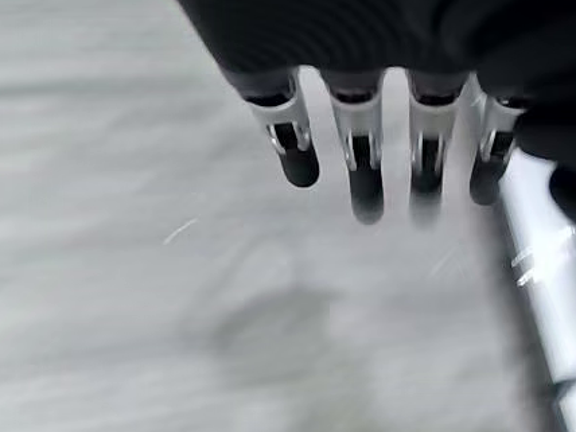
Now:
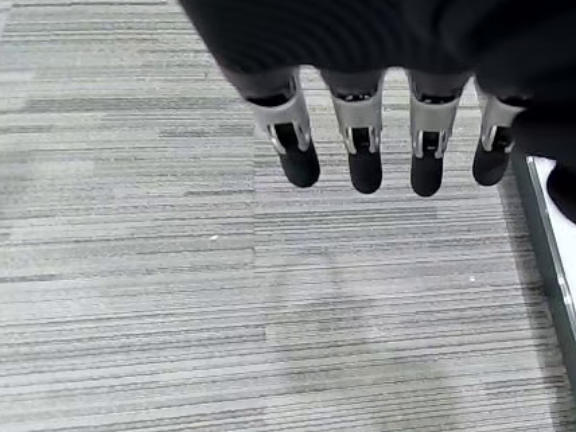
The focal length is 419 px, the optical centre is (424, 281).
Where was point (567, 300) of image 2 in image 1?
out of view
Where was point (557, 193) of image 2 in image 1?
on the gripper
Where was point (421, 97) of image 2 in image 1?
on the gripper
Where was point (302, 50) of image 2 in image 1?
on the gripper
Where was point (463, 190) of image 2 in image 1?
hidden
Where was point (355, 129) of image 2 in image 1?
on the gripper
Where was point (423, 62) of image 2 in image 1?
on the gripper
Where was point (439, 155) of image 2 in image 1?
on the gripper
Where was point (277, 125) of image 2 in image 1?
on the gripper
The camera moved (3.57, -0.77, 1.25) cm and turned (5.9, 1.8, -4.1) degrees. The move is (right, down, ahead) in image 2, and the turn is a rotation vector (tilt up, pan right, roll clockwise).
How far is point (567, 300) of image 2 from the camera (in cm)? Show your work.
Match in image 1: out of view, so can't triangulate
Estimated depth ≈ 53.5 cm
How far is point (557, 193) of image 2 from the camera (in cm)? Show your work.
Match in image 1: it moves with the camera, so can't triangulate
Estimated depth ≈ 7.0 cm
